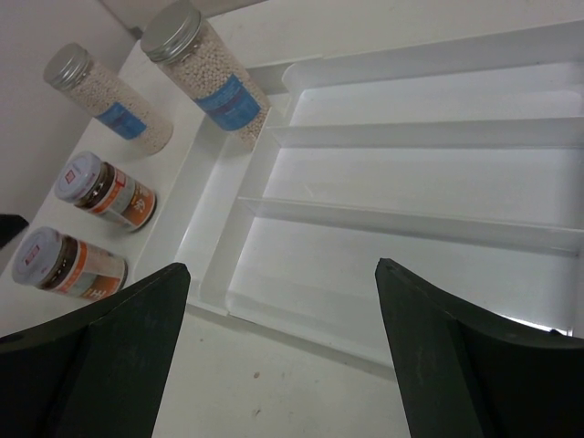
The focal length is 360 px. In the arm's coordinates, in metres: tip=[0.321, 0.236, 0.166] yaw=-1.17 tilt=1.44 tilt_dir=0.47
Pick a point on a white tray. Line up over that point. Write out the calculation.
White tray: pixel (431, 157)
Where the gripper would land: (381, 339)
Error right in the picture: about 0.064 m
Error up in the picture: about 0.139 m
Picture right, in the arm's axes = (cos(yaw), sin(yaw)) = (cos(-1.17), sin(-1.17)) = (0.390, -0.921)
Picture up, in the arm's axes = (-sin(yaw), cos(yaw)) = (0.921, 0.390)
Move = error right * picture right + error up * picture up = 0.064 * (0.390, -0.921) + 0.139 * (0.921, 0.390) = (0.153, -0.005) m
Goal = tip + move = (0.321, 0.236) + (0.153, -0.005) = (0.474, 0.231) m
Distance to move = sqrt(0.153^2 + (-0.005)^2) = 0.153 m
Lined up to begin with (within 0.02 m)? 0.153 >= 0.02, so no
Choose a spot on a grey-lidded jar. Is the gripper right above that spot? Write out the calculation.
Grey-lidded jar: pixel (74, 73)
Where the gripper would land: (381, 339)
Error right in the picture: about -0.261 m
Error up in the picture: about 0.290 m
Picture right, in the arm's axes = (cos(yaw), sin(yaw)) = (cos(-1.17), sin(-1.17)) = (0.390, -0.921)
Picture up, in the arm's axes = (-sin(yaw), cos(yaw)) = (0.921, 0.390)
Move = error right * picture right + error up * picture up = -0.261 * (0.390, -0.921) + 0.290 * (0.921, 0.390) = (0.165, 0.353) m
Goal = tip + move = (0.321, 0.236) + (0.165, 0.353) = (0.486, 0.589) m
Distance to move = sqrt(0.165^2 + 0.353^2) = 0.390 m
Lined up (within 0.02 m)? 0.390 >= 0.02, so no
